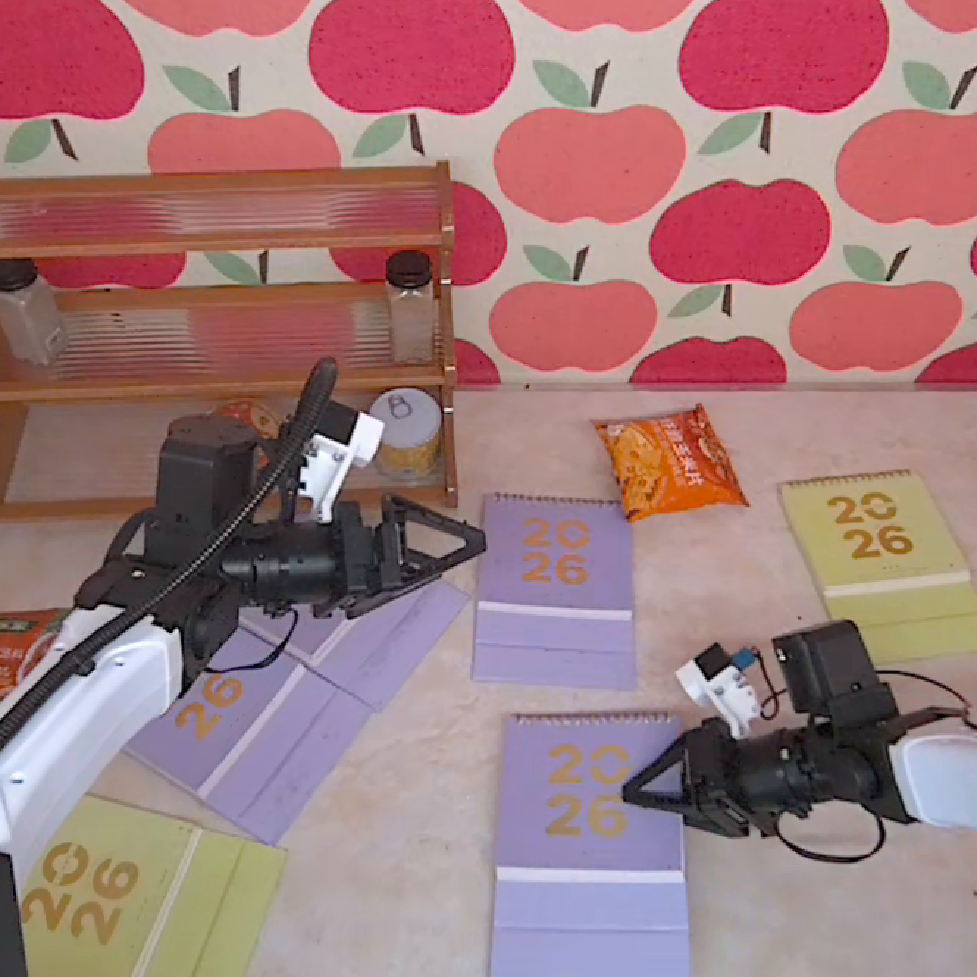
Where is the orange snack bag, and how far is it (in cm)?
(666, 463), 110.7 cm
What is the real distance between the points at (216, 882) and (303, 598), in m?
0.30
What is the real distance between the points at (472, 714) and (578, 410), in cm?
40.3
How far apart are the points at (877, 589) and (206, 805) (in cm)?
66.3
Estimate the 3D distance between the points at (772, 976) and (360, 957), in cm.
32.1
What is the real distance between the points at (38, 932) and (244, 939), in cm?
15.9
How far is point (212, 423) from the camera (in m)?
0.69
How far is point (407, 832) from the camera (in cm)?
90.7
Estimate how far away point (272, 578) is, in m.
0.71
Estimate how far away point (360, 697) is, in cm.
98.6
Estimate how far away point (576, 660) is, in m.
1.01
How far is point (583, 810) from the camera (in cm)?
87.9
